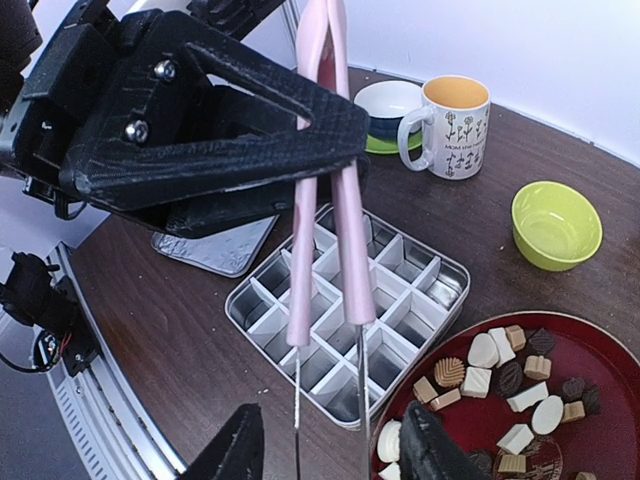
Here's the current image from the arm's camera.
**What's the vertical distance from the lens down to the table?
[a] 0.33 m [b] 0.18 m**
a

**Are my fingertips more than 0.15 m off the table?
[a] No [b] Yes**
b

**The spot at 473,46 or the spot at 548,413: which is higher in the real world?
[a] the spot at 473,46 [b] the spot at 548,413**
a

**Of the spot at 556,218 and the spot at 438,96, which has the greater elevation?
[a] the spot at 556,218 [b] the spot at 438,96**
b

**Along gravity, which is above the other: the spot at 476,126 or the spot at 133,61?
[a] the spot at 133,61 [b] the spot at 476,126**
a

